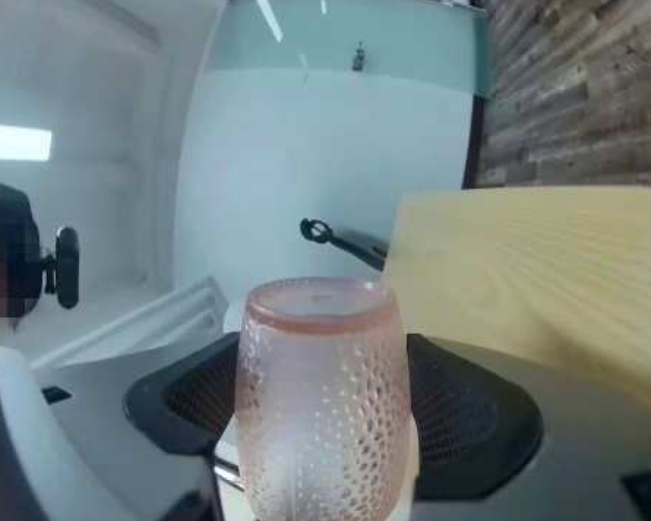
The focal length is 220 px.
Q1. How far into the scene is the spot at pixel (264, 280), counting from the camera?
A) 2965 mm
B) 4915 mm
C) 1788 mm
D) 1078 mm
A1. C

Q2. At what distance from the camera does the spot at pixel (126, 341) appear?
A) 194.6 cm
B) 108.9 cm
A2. B

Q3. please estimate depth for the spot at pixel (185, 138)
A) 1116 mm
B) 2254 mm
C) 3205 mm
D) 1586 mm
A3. D

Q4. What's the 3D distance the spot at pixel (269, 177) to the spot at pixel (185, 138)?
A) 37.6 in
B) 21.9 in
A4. A

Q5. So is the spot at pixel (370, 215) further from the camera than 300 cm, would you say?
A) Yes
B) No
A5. B

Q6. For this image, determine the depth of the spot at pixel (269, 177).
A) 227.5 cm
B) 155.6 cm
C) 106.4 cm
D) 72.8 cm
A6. B

